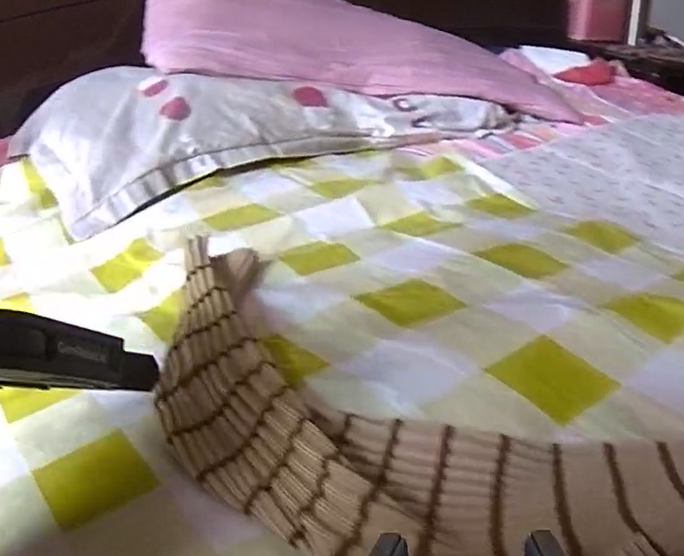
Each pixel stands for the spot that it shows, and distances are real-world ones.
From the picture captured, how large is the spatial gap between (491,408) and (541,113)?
0.739 m

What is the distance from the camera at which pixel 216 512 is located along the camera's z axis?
0.951ft

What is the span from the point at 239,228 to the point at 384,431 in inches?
11.88

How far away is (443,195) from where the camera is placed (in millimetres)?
646

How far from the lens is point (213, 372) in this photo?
0.346 m

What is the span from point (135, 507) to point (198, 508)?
3.3 centimetres

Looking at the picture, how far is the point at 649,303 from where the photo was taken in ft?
1.376

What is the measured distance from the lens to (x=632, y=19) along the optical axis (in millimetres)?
1439

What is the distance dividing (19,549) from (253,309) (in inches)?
8.44

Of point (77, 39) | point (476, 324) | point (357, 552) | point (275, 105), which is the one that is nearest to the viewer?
point (357, 552)

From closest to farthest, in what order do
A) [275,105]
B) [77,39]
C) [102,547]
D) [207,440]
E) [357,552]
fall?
1. [357,552]
2. [102,547]
3. [207,440]
4. [275,105]
5. [77,39]

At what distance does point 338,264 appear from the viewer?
0.496m

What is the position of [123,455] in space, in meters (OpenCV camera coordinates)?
(-0.118, 0.088, 0.329)

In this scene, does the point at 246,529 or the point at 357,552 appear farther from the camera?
the point at 246,529

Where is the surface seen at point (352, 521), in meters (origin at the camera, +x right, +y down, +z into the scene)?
(0.002, 0.095, 0.248)

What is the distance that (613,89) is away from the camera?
4.089ft

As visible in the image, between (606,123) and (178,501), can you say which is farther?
(606,123)

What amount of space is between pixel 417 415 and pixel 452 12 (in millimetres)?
1133

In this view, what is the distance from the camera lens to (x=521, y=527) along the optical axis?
247 millimetres

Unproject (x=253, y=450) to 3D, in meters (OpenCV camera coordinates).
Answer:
(-0.043, 0.079, 0.303)

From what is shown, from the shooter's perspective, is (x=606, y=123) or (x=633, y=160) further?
(x=606, y=123)

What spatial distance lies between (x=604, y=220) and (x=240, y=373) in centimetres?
42.5

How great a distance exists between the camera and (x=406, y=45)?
3.043 ft
